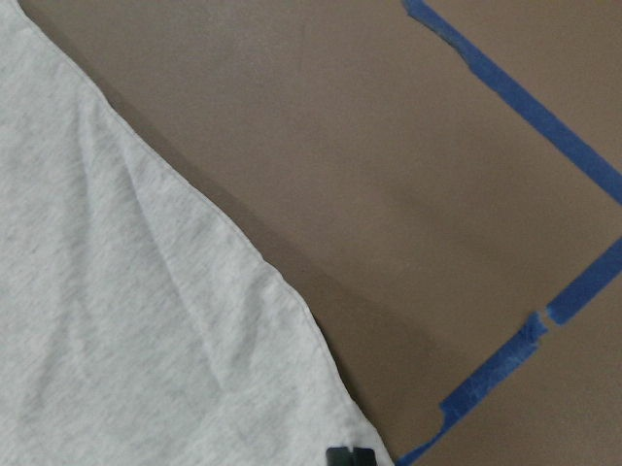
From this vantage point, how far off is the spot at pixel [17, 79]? ~9.6in
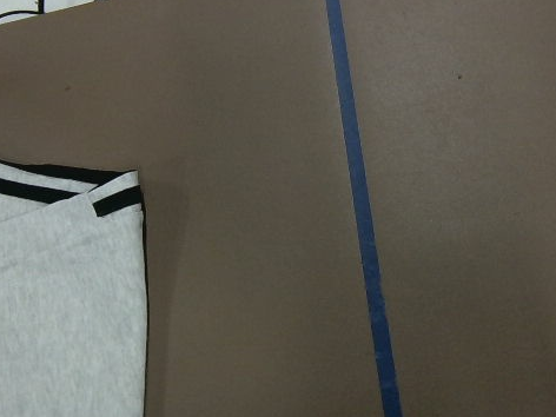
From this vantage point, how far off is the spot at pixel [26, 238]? ~15.3in
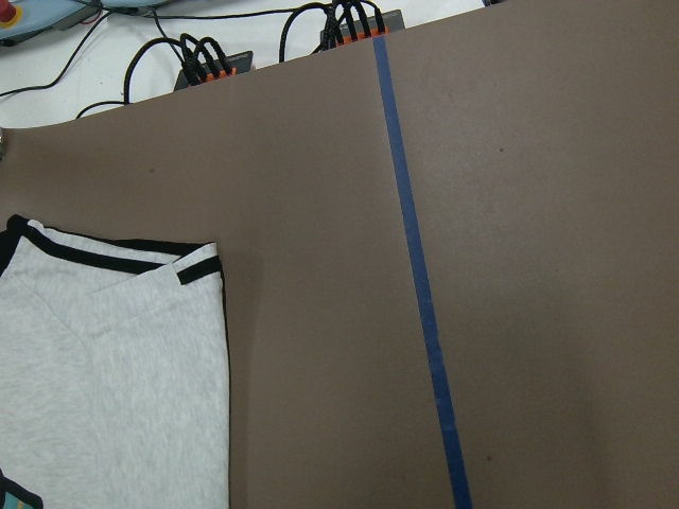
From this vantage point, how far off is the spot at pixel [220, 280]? ~14.5in
